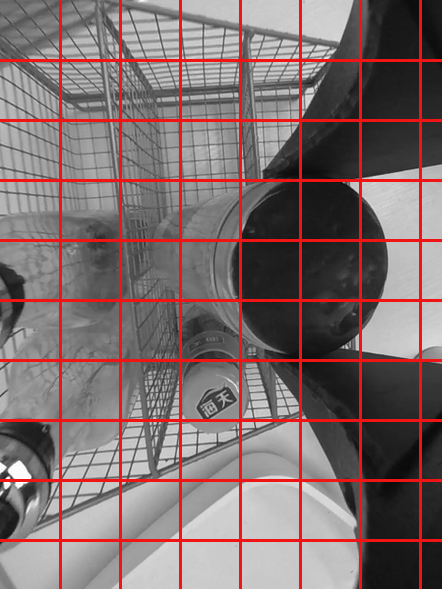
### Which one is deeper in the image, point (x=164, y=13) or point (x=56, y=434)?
Point (x=164, y=13).

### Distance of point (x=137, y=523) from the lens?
Approximately 47.0 centimeters.

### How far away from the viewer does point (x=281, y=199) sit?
Approximately 11.1 centimeters.

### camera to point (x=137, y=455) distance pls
Approximately 45.2 centimeters.

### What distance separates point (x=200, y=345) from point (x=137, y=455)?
Approximately 27.6 centimeters.

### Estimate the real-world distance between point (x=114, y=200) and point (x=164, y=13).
Approximately 20.7 centimeters.

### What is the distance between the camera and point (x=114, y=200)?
Approximately 38.1 centimeters.

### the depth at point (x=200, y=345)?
Approximately 23.2 centimeters.

